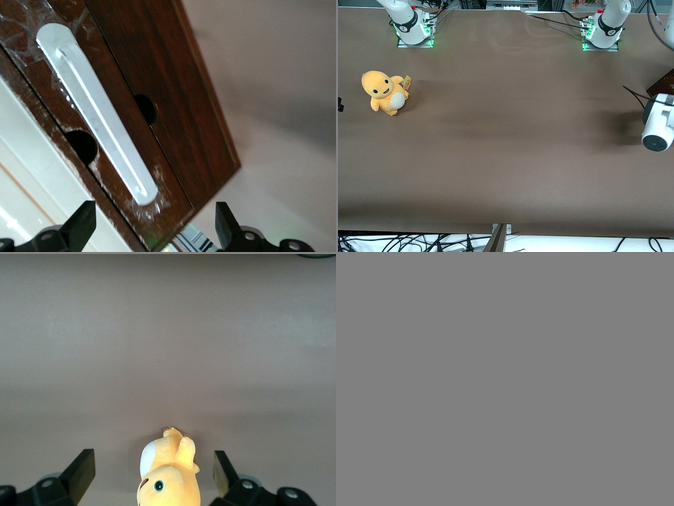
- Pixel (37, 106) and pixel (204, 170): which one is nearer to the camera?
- pixel (37, 106)
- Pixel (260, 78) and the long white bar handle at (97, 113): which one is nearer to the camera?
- the long white bar handle at (97, 113)
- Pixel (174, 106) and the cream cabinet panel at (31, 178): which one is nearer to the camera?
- the cream cabinet panel at (31, 178)
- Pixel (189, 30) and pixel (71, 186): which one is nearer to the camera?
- pixel (71, 186)
